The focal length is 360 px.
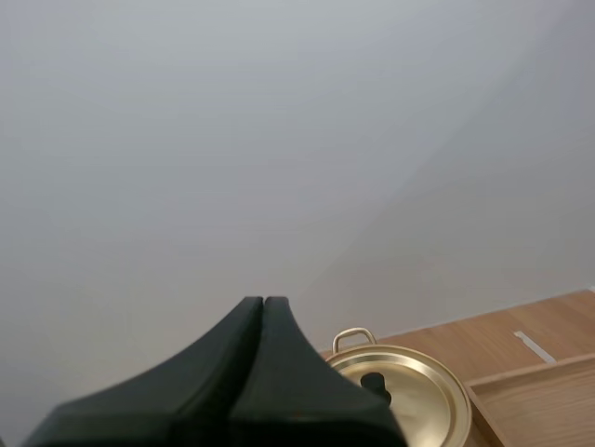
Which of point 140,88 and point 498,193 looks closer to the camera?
point 140,88

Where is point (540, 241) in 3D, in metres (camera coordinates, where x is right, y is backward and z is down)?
(0.356, -0.540, 0.029)

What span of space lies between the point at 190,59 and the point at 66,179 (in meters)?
0.22

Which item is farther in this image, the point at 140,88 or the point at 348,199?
the point at 348,199

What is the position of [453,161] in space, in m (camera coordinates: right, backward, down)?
(0.204, -0.493, -0.084)

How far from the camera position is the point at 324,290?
20.89 inches

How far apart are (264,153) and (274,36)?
0.14 meters

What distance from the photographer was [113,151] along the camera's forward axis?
44.8 cm

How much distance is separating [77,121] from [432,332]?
22.19 inches

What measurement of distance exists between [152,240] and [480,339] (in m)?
0.48

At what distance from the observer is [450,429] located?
0.31m

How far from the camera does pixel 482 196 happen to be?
51.2 cm

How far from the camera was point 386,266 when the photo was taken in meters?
0.53

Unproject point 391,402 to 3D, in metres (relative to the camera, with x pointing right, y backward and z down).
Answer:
(0.083, -0.340, 0.170)

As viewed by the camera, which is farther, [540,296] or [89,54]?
[540,296]

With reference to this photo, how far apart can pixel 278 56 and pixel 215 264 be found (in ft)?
0.93

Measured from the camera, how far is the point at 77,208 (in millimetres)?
465

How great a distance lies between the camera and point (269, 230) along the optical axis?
0.50 m

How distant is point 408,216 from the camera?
0.51 meters

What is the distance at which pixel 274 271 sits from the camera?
20.29 inches

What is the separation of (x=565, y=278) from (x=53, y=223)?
0.75 meters

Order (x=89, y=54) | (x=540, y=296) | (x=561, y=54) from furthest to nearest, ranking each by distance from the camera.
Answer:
(x=540, y=296) → (x=561, y=54) → (x=89, y=54)

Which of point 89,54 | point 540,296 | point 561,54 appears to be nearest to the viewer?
point 89,54
